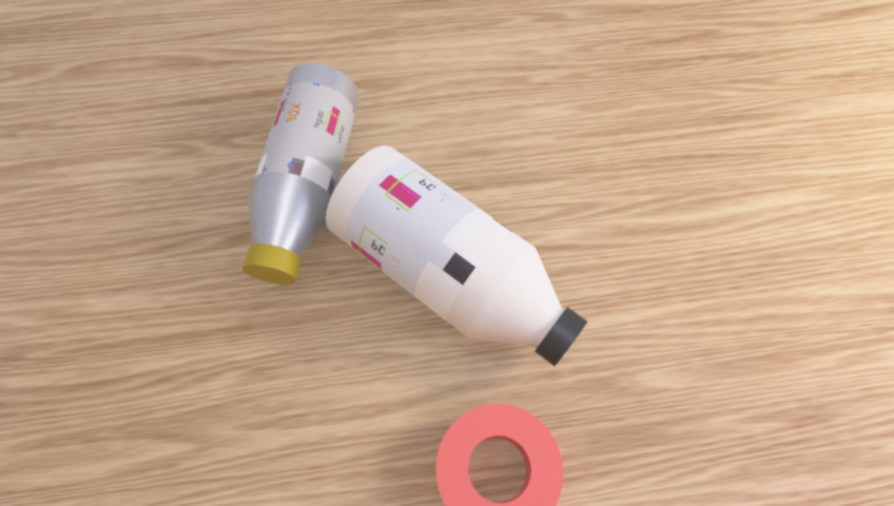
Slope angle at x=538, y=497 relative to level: 0°
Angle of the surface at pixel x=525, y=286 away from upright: 59°
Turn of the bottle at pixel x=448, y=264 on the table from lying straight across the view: 39°
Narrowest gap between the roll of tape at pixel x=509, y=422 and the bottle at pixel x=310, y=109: 11.9 cm
